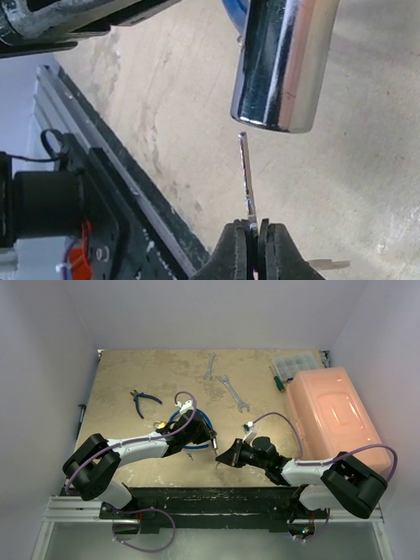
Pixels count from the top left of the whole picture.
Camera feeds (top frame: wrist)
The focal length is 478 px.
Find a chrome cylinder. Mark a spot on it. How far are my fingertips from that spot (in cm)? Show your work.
Where the fingertips would meet: at (259, 220), depth ≈ 14.8 cm
Chrome cylinder: at (285, 53), depth ≈ 12.4 cm
Forward = object depth - fingertip depth = 12.4 - 14.8 = -2.4 cm
Right of the fingertips ≈ 0.7 cm
Down from the fingertips ≈ -4.8 cm
Straight-line distance = √(forward² + right² + down²) = √((-2.4)² + 0.7² + (-4.8)²) = 5.4 cm
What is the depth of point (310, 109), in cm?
13.1
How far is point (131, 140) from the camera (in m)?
0.40
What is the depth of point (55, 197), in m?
0.43
